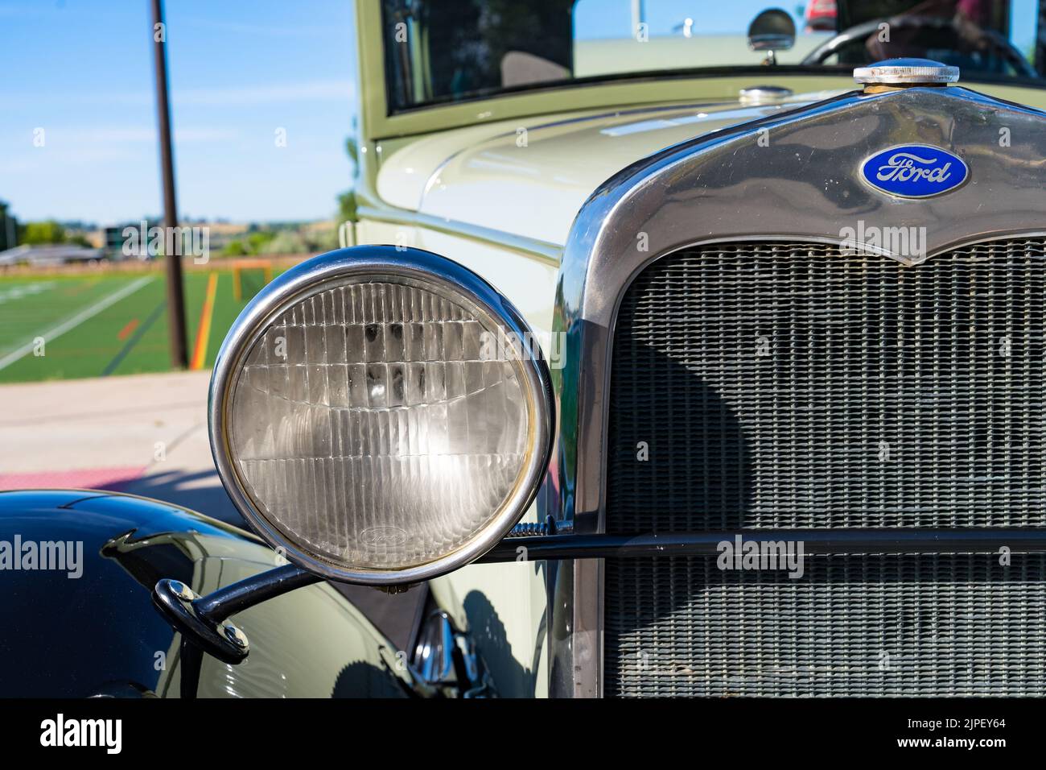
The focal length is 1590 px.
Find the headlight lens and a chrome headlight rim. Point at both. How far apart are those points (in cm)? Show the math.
Headlight lens: pixel (385, 418), depth ≈ 111.2 cm
Chrome headlight rim: pixel (370, 268), depth ≈ 107.7 cm
Offset across the image ≈ 10.2 cm
Depth offset = 111.2 − 107.7 = 3.5 cm
Distance = √(offset across the image² + depth offset²) = √(10.2² + 3.5²) = 10.8 cm
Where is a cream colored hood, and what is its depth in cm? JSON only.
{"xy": [541, 163], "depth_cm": 153.9}
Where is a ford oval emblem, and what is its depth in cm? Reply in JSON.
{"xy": [914, 171], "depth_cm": 112.6}
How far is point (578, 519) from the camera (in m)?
1.18
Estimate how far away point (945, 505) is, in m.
1.17
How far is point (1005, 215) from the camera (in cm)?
112.6
